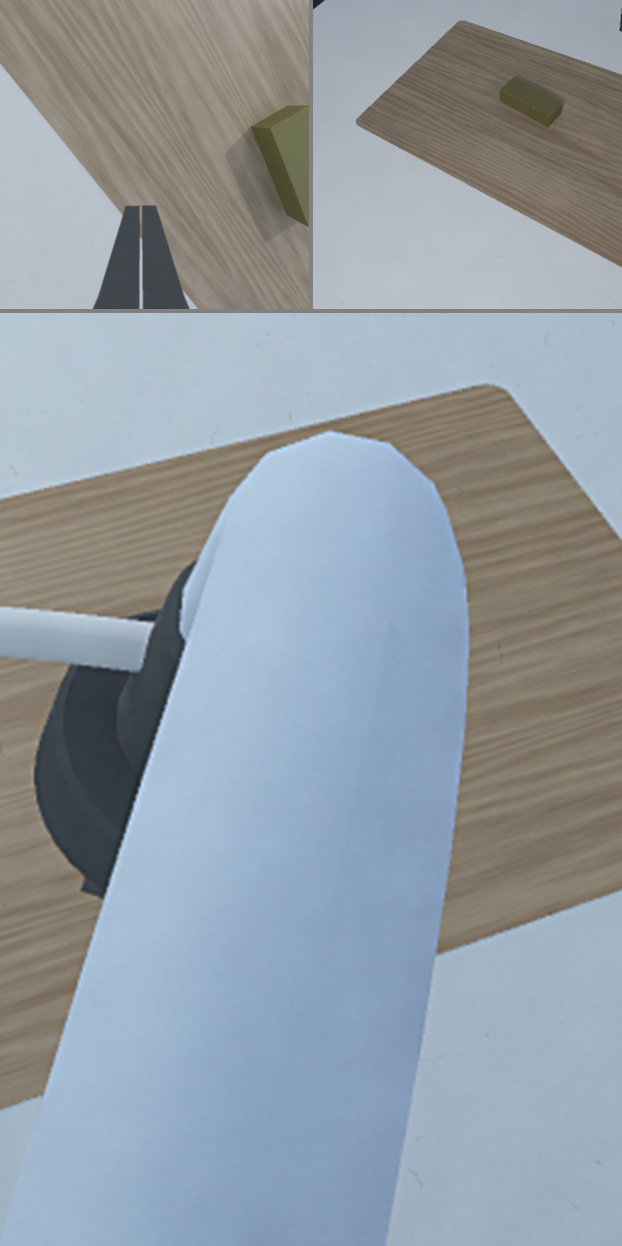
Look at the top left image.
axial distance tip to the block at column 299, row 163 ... 10.0 cm
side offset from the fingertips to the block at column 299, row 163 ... right 14.3 cm
